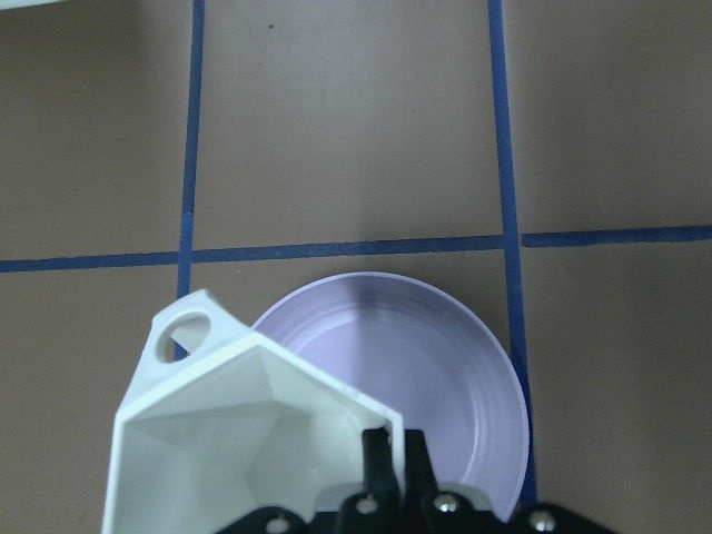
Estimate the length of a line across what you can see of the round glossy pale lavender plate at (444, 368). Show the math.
True size ~ 16.9 cm
Edge pixels: (316, 282), (529, 456)
Apparent size = sqrt((529 - 316)**2 + (456 - 282)**2) = 275 px
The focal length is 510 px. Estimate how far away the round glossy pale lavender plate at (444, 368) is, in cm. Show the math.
Distance = focal length * true size / apparent size = 510 * 16.9 / 275 = 31.3 cm
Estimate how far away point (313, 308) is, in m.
0.35
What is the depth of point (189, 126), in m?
0.40
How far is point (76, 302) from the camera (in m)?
0.40
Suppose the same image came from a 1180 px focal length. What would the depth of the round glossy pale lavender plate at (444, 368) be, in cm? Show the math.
Distance = focal length * true size / apparent size = 1180 * 16.9 / 275 = 72.5 cm
